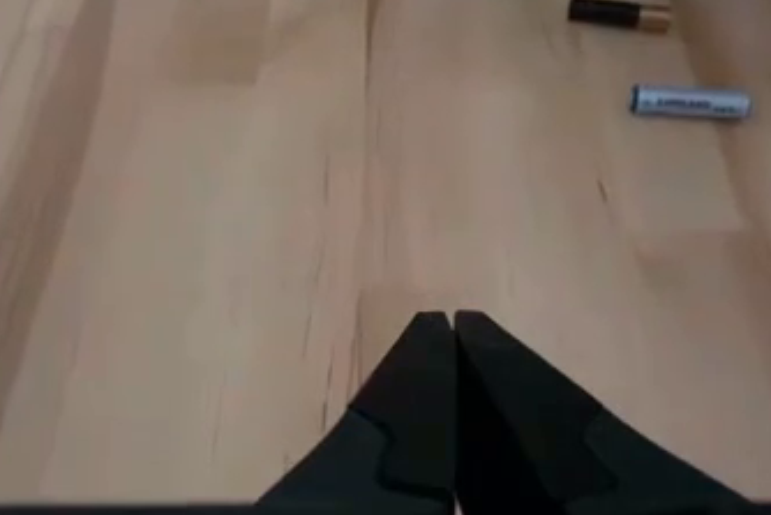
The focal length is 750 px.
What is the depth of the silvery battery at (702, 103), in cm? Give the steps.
Real size ≈ 4.4 cm
Edges: (631, 99), (750, 106)
Apparent size = √((750 - 631)² + (106 - 99)²) = 119 px
Depth = focal length × real size / apparent size = 750 × 4.4 / 119 = 27.7 cm
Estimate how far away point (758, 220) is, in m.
0.257
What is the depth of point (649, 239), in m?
0.256
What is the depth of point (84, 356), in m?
0.243
